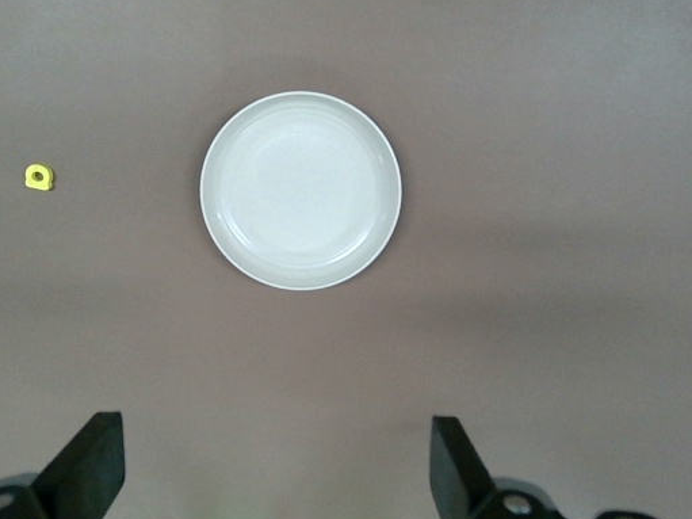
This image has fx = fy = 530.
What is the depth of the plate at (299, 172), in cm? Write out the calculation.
Real size ~ 19.7 cm
Edge pixels: (201, 191), (400, 191)
Size in pixels = 400 - 201 = 199 px
Depth = focal length * real size / size in pixels = 530 * 19.7 / 199 = 52.5 cm
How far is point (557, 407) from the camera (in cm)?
60.0
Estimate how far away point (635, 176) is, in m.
0.534
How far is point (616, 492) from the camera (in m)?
0.628
